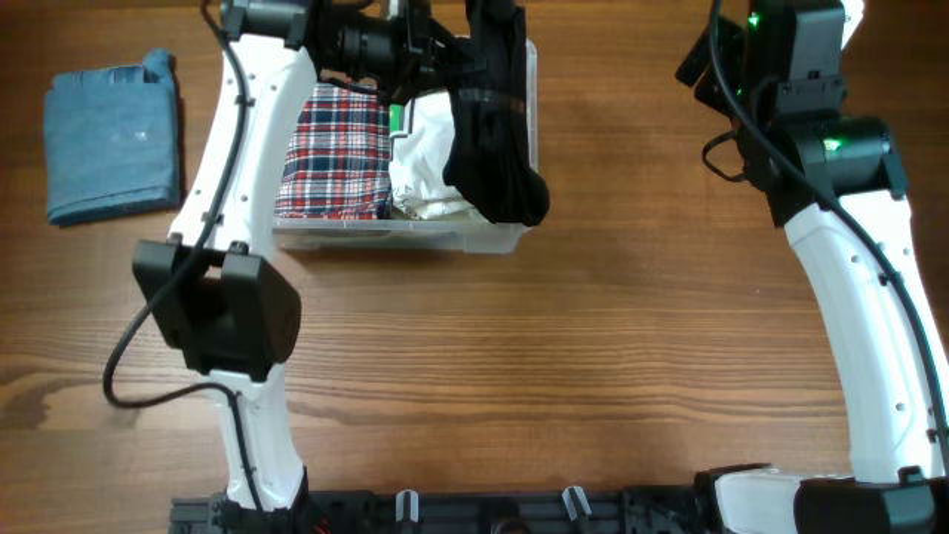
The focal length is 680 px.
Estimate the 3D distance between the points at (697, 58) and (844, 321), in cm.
29.3
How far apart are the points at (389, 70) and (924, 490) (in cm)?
53.6
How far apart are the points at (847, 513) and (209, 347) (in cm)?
46.0
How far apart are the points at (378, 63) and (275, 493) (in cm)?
42.4
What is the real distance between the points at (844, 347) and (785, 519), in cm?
18.9
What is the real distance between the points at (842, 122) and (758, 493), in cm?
32.9
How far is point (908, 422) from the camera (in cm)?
39.7
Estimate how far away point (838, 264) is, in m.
0.432
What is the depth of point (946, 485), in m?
0.444
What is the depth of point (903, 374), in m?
0.405
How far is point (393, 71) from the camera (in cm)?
65.6
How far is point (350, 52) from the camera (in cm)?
63.0
